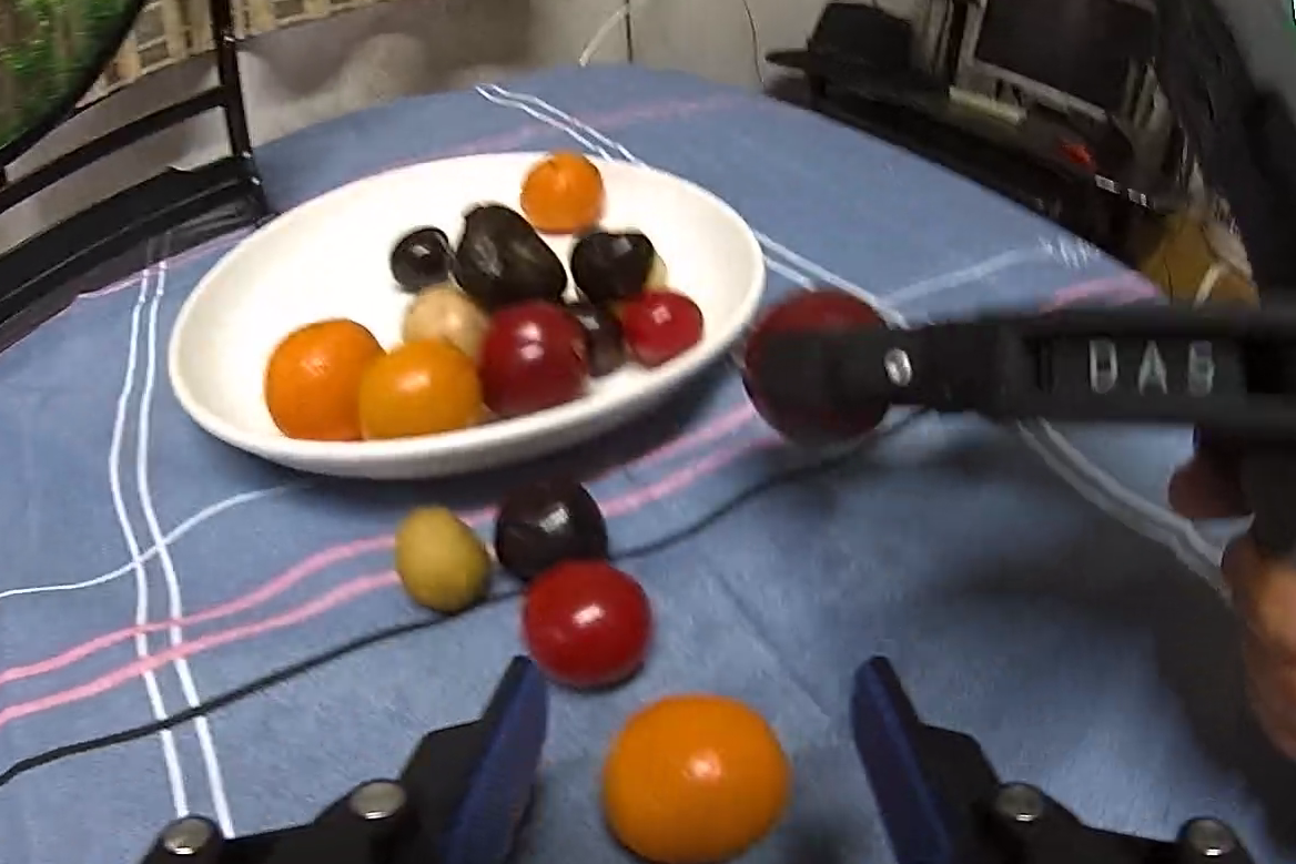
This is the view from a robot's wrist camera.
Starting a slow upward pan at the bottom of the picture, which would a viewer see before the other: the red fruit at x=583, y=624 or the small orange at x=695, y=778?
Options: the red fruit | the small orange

the small orange

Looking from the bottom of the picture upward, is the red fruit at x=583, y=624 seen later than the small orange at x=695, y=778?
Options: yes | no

yes

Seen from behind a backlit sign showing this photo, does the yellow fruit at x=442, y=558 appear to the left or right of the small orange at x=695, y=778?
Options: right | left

right

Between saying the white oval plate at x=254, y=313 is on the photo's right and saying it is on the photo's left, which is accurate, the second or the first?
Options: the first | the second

the second

